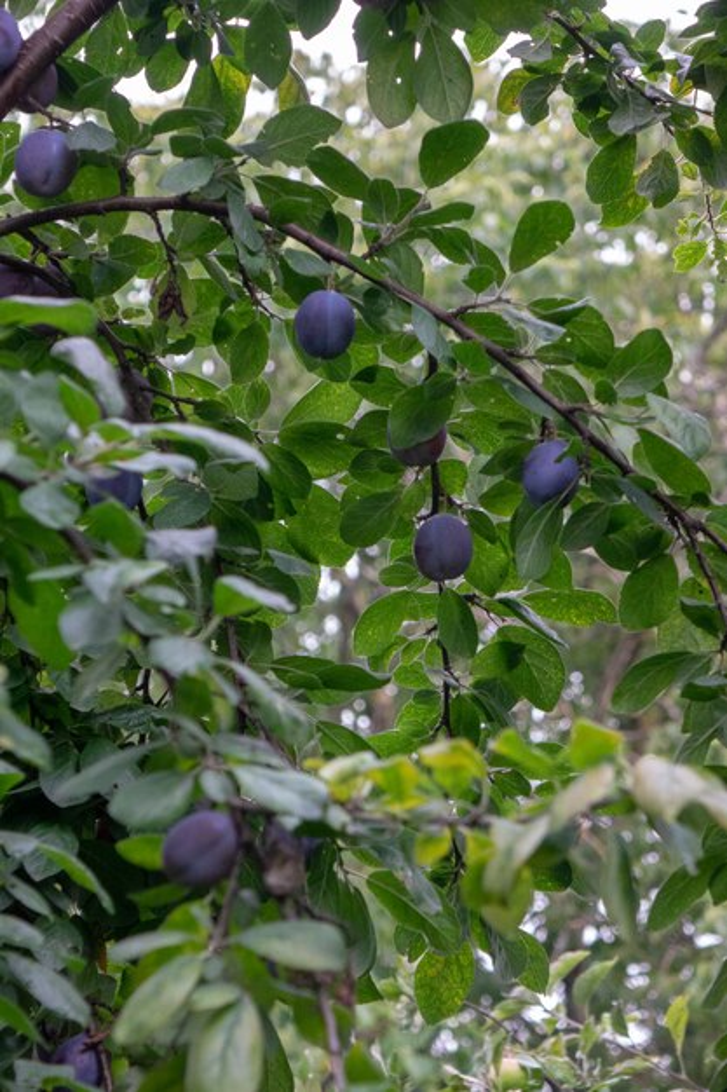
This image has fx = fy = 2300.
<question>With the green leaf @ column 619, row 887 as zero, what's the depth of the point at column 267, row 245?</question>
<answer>The gap is 0.51 m.</answer>
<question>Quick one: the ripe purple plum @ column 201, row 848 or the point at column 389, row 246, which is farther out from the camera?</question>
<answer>the point at column 389, row 246</answer>
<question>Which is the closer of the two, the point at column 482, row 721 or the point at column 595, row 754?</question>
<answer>The point at column 595, row 754 is closer to the camera.</answer>
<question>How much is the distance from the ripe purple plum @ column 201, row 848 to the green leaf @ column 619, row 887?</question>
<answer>The distance is about 0.21 m.</answer>
